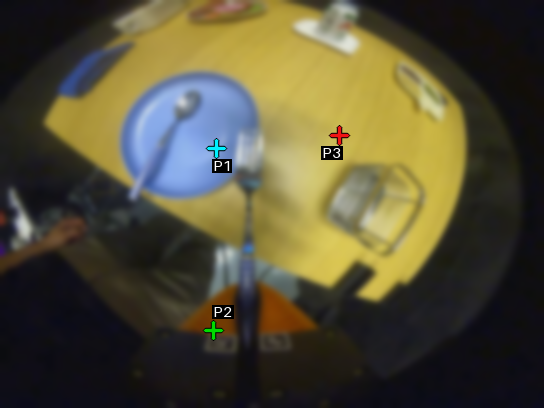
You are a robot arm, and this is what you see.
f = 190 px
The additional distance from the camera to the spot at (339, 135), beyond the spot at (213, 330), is 18.4 cm.
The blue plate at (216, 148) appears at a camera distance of 23.3 cm.
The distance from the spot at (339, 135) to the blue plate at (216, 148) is 18.3 cm.
